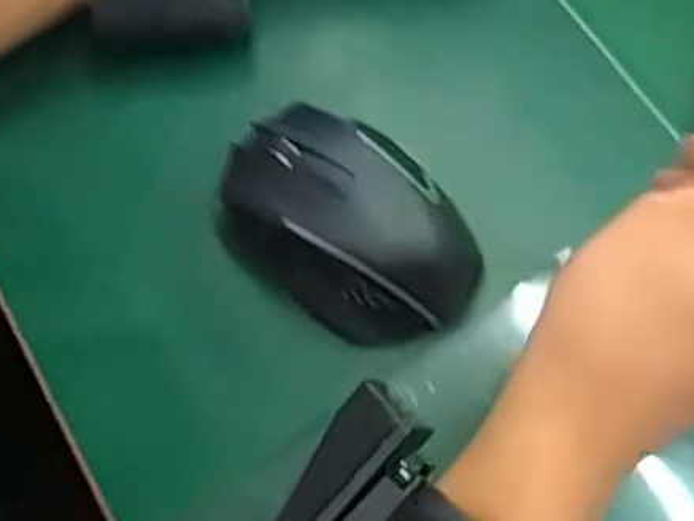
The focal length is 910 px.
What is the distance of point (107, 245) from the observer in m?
0.409

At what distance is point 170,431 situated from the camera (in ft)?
1.229

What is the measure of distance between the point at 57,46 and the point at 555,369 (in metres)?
0.275

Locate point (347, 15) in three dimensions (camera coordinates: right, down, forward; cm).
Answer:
(0.0, -11.6, 43.3)

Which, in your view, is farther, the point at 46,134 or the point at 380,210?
the point at 46,134

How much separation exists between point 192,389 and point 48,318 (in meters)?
0.074

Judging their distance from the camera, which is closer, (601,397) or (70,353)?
(601,397)

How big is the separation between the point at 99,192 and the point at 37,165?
32mm

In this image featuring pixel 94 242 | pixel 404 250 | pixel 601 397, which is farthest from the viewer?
pixel 94 242

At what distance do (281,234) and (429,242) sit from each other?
6.1 cm

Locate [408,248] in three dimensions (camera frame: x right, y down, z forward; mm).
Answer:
(25, -5, 370)

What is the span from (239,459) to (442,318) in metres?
0.101

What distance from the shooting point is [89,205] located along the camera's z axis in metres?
0.414

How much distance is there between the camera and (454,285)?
15.21 inches

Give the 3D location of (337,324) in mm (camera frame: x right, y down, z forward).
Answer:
(-4, 27, 387)

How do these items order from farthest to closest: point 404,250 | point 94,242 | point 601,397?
point 94,242 → point 404,250 → point 601,397

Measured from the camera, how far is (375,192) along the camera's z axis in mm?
371

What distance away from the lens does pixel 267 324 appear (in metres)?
0.391

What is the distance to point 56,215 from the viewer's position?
0.414 m

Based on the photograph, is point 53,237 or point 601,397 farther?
point 53,237

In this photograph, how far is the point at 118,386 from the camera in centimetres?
38.5

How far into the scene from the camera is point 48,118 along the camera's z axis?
41.9 centimetres

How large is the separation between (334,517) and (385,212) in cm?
12.3
